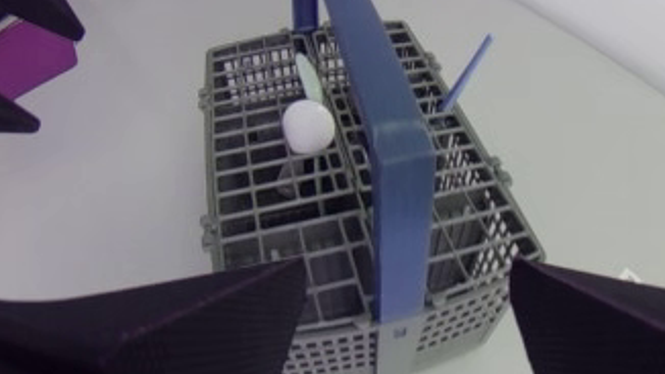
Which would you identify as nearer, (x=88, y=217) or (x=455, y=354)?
(x=455, y=354)

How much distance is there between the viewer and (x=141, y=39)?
551 mm

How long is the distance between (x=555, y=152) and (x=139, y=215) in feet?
1.24

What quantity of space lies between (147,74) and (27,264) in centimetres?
25.8

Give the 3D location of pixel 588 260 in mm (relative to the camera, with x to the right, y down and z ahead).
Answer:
(197, 62, 321)

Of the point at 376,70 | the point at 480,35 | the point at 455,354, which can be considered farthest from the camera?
the point at 480,35

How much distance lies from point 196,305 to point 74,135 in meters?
0.46

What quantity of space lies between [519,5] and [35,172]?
63.9 cm

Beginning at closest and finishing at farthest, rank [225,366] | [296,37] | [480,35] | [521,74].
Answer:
[225,366], [296,37], [521,74], [480,35]

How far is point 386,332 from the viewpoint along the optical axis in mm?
191

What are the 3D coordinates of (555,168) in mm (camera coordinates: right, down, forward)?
(199, -14, 382)

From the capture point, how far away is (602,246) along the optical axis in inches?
12.87

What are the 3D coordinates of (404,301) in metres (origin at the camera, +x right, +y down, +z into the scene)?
(0.027, 0.044, 0.173)

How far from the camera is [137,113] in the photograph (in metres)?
0.46

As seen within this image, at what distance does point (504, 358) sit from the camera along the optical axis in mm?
281

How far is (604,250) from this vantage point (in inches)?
12.78

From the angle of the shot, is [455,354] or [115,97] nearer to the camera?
[455,354]

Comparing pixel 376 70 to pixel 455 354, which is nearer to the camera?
pixel 376 70

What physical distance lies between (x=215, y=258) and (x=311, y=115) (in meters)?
0.08

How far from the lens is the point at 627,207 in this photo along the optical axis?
0.35 m

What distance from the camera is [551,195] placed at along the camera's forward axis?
0.36m

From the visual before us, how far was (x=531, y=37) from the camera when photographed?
0.52m

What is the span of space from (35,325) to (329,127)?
18.2 cm
